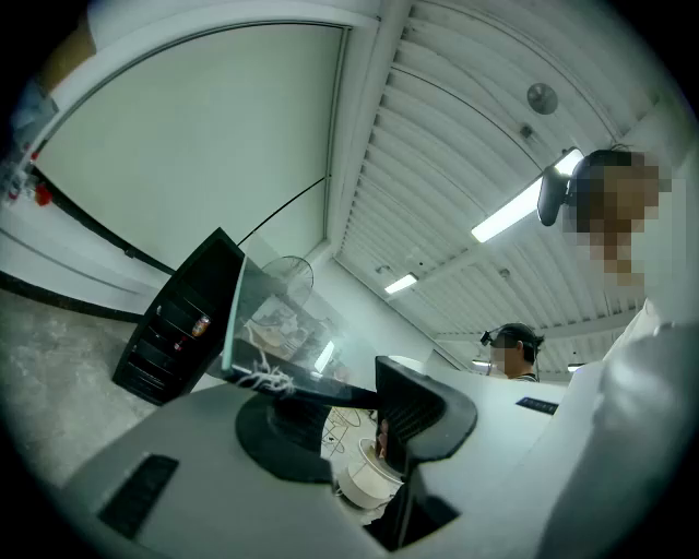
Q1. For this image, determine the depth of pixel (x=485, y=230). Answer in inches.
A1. Around 40.3 inches.

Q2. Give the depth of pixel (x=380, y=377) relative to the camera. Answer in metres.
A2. Around 0.089 metres.

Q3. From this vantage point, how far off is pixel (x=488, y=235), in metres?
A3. Around 1.025 metres.

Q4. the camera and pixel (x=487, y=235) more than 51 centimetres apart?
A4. Yes.

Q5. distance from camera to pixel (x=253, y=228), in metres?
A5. Around 1.321 metres.

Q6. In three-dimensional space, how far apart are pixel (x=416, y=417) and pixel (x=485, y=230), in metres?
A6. Around 1.462 metres.

